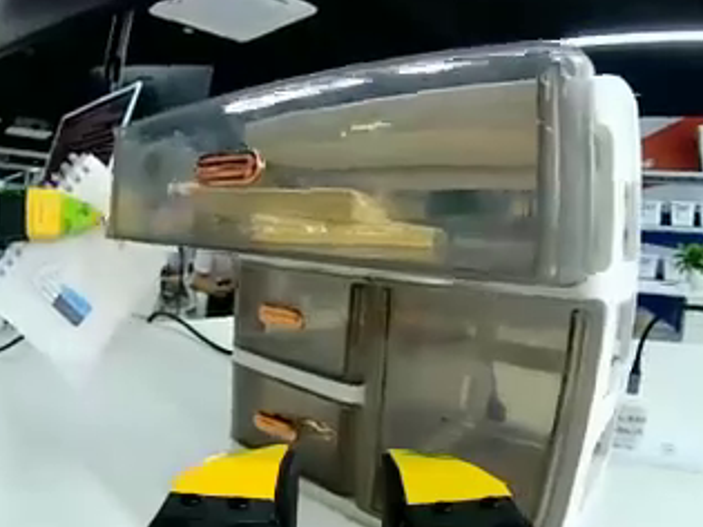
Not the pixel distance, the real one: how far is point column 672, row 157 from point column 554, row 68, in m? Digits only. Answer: 5.26
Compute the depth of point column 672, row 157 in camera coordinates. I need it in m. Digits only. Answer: 4.03
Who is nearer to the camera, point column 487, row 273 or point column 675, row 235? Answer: point column 487, row 273
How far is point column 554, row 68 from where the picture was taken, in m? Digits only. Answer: 0.10
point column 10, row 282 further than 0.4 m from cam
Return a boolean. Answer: False
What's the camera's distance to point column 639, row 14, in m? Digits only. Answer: 2.85
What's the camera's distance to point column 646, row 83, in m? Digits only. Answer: 3.96
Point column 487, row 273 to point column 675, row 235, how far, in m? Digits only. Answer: 5.09
